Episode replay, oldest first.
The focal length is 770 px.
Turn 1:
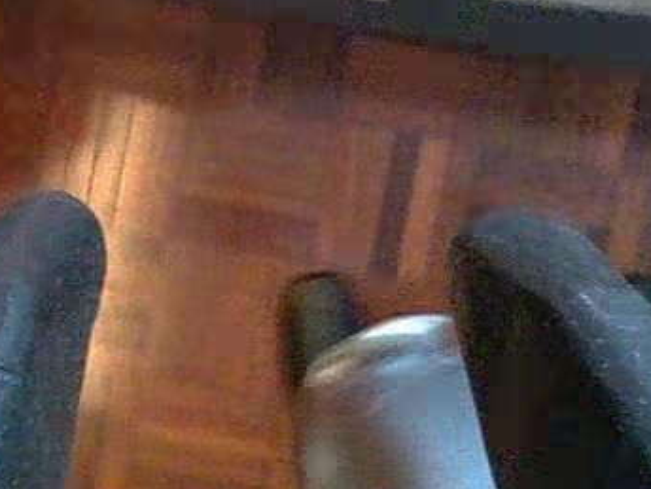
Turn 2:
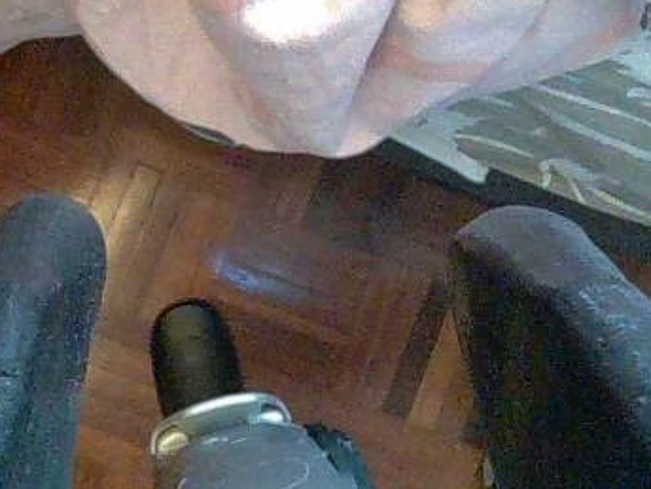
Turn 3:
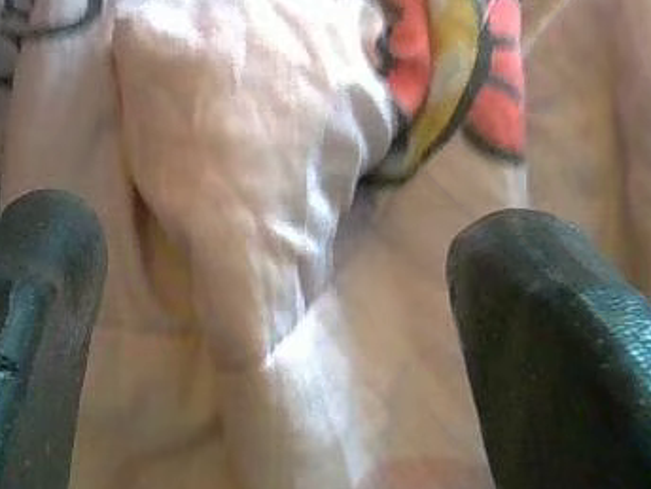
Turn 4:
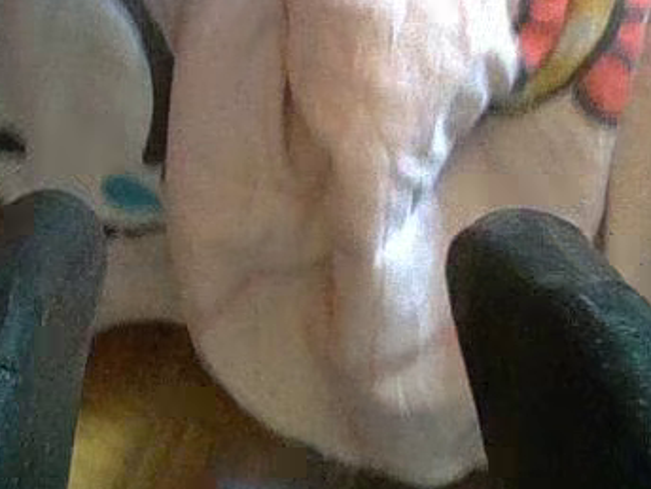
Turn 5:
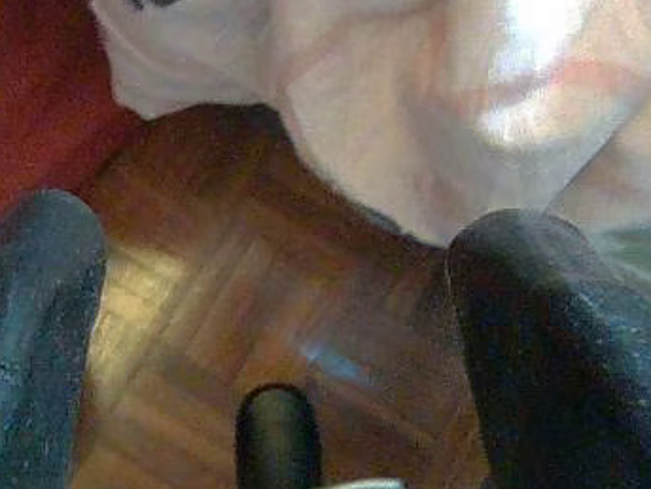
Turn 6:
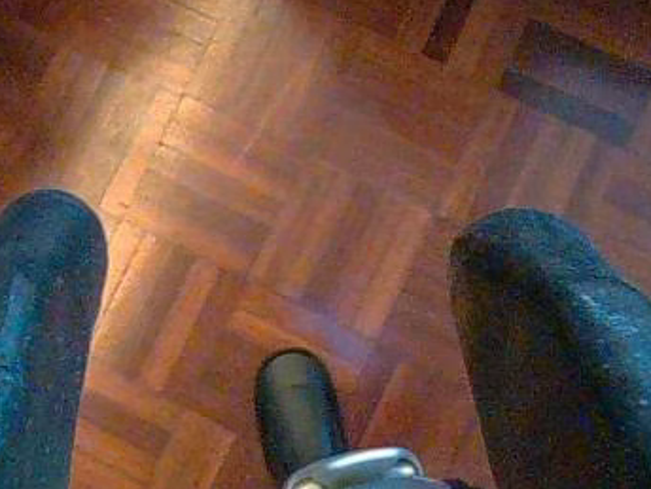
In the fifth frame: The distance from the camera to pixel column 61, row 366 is 8 cm.
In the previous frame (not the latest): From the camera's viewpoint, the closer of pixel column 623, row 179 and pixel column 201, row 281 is pixel column 623, row 179.
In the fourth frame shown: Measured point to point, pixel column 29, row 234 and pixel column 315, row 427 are 27 cm apart.
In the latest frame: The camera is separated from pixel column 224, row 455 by 67 cm.
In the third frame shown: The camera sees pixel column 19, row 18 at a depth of 23 cm.
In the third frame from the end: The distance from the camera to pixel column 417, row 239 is 27 cm.
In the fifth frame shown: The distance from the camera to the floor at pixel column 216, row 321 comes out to 67 cm.
